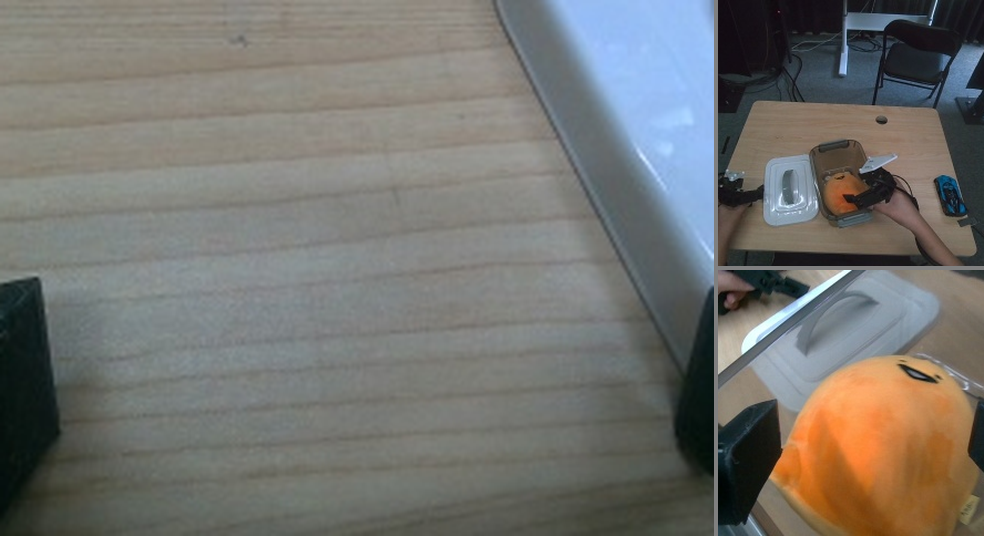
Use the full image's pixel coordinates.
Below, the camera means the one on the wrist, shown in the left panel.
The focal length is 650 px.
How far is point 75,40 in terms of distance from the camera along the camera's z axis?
125 mm

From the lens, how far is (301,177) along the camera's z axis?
0.114m

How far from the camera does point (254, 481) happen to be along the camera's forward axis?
0.091m

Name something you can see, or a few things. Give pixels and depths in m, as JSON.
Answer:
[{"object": "white lid", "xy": [704, 108], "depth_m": 0.117}]

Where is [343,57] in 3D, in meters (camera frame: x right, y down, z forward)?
(-0.003, -0.041, 0.127)

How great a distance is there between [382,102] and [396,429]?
0.202 feet

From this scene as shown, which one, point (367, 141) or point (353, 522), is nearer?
point (353, 522)

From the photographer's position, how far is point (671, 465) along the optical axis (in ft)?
0.317

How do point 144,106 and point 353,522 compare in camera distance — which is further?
point 144,106

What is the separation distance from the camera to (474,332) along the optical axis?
0.104 metres

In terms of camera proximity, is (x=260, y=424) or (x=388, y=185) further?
(x=388, y=185)

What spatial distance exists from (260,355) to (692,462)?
2.58 inches

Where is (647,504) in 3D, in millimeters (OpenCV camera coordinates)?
(41, 34, 94)

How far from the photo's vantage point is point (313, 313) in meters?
0.103

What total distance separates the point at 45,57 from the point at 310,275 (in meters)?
0.070

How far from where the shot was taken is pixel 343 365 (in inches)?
3.92

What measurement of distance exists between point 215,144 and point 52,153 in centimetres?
2.9

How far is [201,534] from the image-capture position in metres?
0.087
